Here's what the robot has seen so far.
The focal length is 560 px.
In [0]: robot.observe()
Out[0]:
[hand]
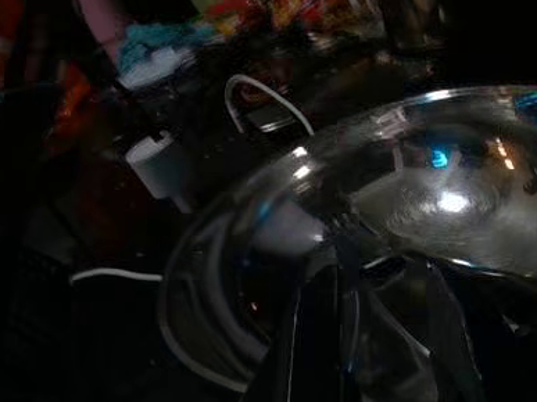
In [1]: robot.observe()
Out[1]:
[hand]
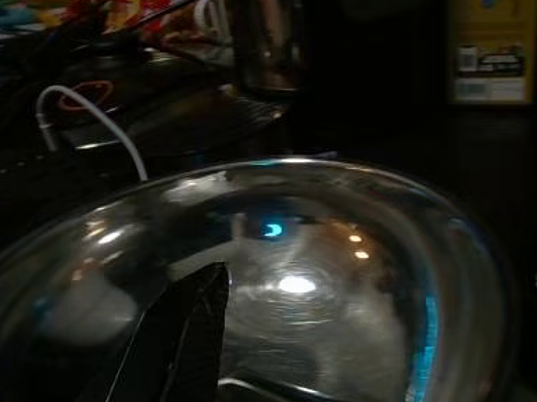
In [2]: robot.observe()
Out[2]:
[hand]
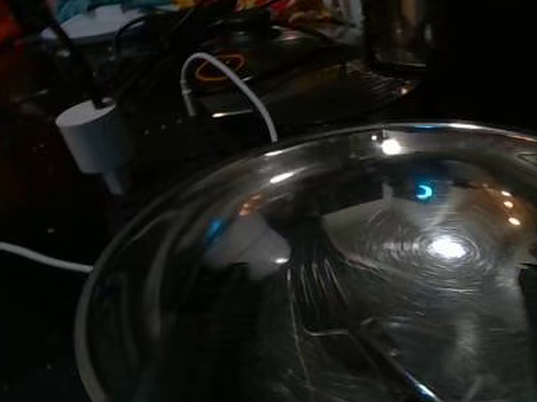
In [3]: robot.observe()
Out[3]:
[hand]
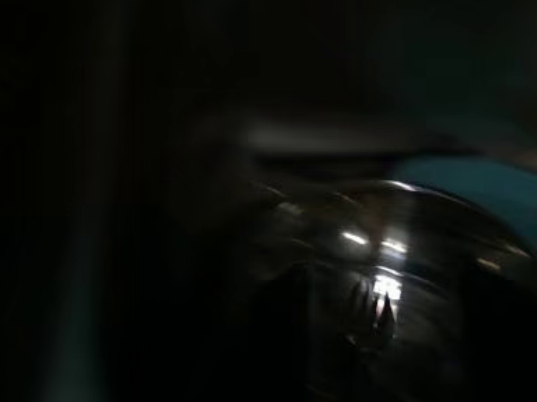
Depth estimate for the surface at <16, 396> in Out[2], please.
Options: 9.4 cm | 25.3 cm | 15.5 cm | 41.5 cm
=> 25.3 cm
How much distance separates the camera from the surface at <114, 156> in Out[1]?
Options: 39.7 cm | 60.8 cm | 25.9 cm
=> 39.7 cm
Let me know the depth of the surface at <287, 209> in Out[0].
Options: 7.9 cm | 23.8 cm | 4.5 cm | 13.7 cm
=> 23.8 cm
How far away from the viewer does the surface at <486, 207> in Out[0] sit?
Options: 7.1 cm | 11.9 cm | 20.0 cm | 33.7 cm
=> 20.0 cm
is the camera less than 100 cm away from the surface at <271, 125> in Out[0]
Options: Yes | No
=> Yes
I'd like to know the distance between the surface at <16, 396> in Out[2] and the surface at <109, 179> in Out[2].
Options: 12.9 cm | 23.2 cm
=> 12.9 cm
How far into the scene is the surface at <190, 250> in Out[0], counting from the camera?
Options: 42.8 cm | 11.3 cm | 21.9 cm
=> 21.9 cm
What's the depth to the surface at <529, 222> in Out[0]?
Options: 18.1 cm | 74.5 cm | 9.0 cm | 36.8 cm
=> 18.1 cm
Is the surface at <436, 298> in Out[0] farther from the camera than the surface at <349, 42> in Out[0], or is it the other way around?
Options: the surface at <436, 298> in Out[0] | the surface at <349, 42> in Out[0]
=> the surface at <349, 42> in Out[0]
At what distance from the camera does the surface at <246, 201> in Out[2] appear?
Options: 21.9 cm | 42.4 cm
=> 21.9 cm
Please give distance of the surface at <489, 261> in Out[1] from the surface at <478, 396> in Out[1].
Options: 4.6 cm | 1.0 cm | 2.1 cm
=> 4.6 cm
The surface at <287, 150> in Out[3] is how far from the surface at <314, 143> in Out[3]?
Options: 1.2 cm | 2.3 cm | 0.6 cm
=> 2.3 cm
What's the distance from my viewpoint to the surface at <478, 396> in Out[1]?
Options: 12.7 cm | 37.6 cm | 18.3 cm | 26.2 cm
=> 12.7 cm
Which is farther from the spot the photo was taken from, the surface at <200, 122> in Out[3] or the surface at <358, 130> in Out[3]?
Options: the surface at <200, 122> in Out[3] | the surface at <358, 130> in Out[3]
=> the surface at <358, 130> in Out[3]
